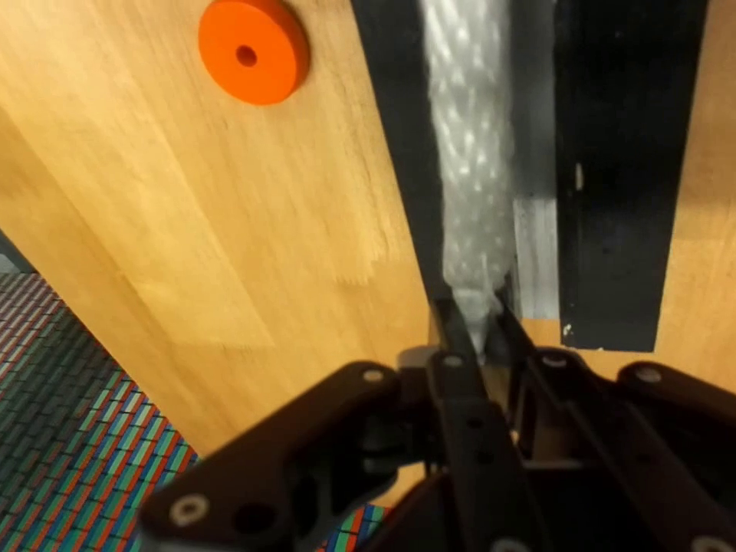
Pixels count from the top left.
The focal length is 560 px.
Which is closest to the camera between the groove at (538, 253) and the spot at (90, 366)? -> The groove at (538, 253)
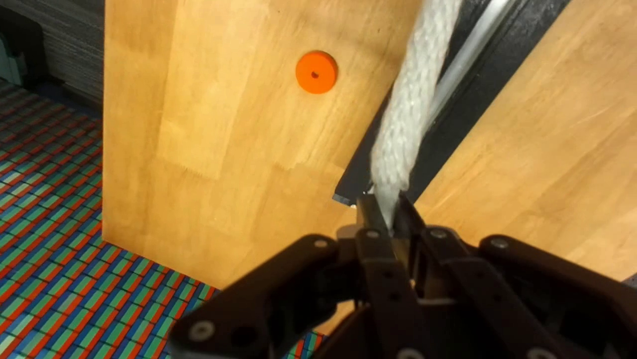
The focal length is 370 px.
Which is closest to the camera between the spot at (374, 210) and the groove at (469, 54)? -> The spot at (374, 210)
